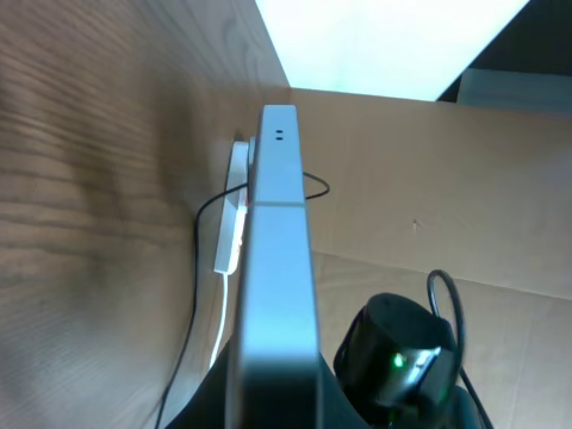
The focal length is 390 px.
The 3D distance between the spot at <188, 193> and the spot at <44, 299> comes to 22.7 centimetres.
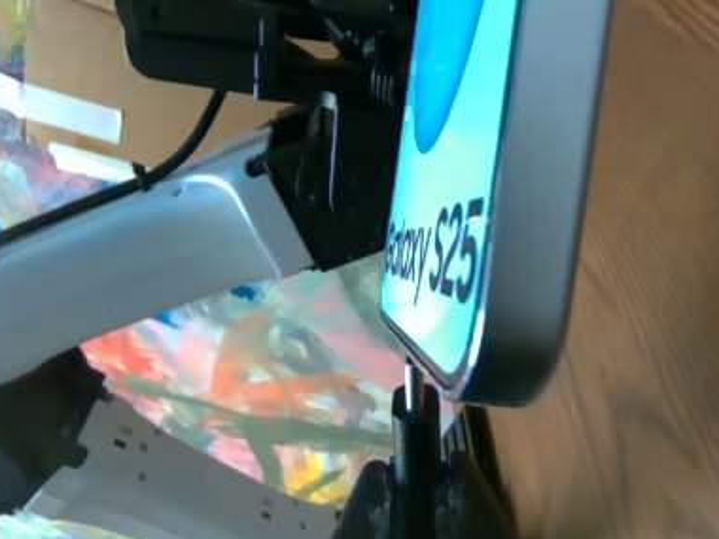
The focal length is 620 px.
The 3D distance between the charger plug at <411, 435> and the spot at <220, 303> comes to 97.6 centimetres.
